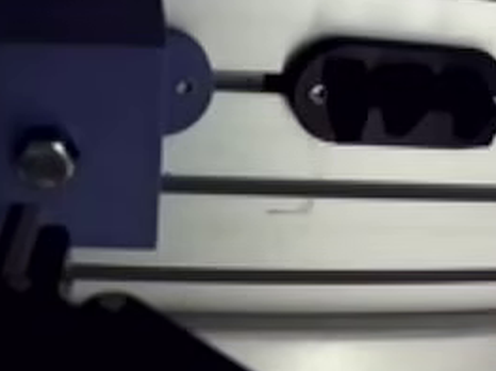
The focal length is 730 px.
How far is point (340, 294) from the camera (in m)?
0.35
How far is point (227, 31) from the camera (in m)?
0.29
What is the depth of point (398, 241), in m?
0.34
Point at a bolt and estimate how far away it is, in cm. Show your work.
Location: (44, 161)
Endpoints: (17, 163), (74, 163)
Apparent size = 74 - 17 = 57 px
True size: about 1.8 cm
Distance = focal length * true size / apparent size = 730 * 1.8 / 57 = 23.1 cm
